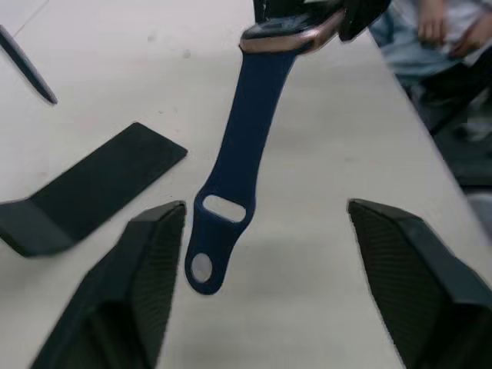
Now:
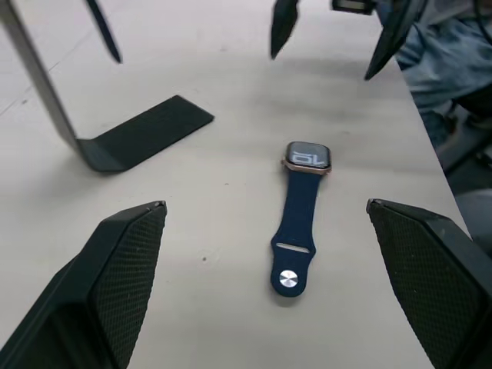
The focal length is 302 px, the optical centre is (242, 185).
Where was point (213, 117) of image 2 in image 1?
[186, 150]
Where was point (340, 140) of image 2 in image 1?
[345, 168]
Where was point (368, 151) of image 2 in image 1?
[381, 181]
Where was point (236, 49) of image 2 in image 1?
[202, 53]
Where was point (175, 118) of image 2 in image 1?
[137, 155]
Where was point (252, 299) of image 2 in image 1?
out of view
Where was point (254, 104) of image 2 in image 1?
hidden
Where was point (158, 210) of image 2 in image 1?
on the gripper
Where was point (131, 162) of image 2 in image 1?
[84, 230]
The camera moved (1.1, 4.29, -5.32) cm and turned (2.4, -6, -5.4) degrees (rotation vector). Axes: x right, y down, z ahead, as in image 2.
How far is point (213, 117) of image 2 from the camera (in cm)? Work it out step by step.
Match in image 1: (186, 150)
Lens distortion: small
Without the rotation = (186, 150) rotated by (-2.4, 6, 5.4) degrees = (221, 160)
Disparity in y = 160 - 117 = 43 px
Pixels from centre = 160 - 185 = -25 px
Depth = (focal length * move down - pixels from centre * move ahead) / disparity = (302 * 4.29 - (-25) * (-5.32)) / 43 = (1295.58 - 133) / 43 = 1162.58 / 43 = 27.0 cm
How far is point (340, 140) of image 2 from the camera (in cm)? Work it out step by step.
Match in image 1: (345, 168)
Lens distortion: small
Without the rotation = (345, 168) rotated by (-2.4, 6, 5.4) degrees = (382, 192)
Disparity in y = 192 - 140 = 52 px
Pixels from centre = 192 - 185 = 7 px
Depth = (focal length * move down - pixels from centre * move ahead) / disparity = (302 * 4.29 - 7 * (-5.32)) / 52 = (1295.58 - (-37.24)) / 52 = 1332.82 / 52 = 25.6 cm
